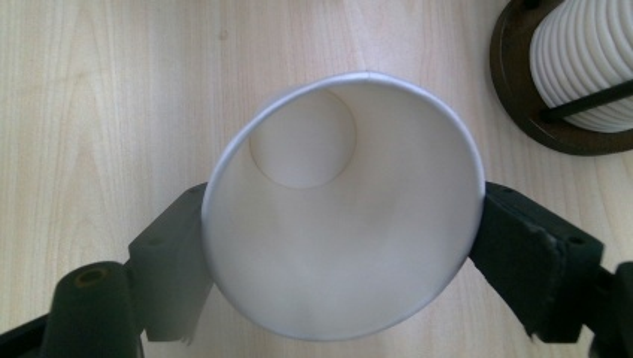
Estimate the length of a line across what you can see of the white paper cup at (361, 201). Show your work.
True size ≈ 7.1 cm
Opposite edges: (207, 253), (479, 162)
Size in the image = √((479 − 207)² + (253 − 162)²) = 287 px
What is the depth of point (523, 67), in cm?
17.3
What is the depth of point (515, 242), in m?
0.07
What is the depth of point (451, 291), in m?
0.17
